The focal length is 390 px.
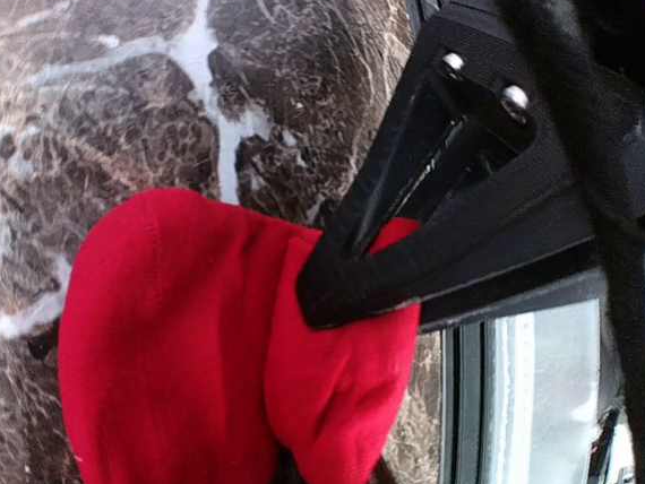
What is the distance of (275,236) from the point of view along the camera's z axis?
9.8 cm

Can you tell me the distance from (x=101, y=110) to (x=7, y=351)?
0.054m

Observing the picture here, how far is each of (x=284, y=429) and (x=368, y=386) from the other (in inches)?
0.82

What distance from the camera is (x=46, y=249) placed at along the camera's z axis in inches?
2.48

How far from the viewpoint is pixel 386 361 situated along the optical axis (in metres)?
0.075

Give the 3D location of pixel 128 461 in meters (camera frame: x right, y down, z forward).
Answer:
(-0.038, 0.043, 0.061)

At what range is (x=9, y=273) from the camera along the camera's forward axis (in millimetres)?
57

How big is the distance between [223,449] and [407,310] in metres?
0.051

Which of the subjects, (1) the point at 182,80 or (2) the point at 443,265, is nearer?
(2) the point at 443,265

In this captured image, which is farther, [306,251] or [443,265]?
[306,251]

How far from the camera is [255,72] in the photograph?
105 mm

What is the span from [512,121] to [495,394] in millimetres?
170

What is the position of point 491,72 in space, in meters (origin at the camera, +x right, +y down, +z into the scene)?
(0.033, -0.033, 0.066)

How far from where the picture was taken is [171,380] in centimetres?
7.3

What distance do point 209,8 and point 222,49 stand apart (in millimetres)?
15

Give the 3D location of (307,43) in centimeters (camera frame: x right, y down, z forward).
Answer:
(-0.5, -6.9, 12.3)

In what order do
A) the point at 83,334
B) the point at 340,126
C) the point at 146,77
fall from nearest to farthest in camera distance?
the point at 83,334 < the point at 146,77 < the point at 340,126

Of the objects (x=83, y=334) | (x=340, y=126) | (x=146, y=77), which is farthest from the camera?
(x=340, y=126)

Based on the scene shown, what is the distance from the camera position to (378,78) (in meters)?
0.149

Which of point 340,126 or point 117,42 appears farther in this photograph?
point 340,126

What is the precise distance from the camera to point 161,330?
7.3 centimetres

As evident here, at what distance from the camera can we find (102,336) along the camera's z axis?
0.209 feet
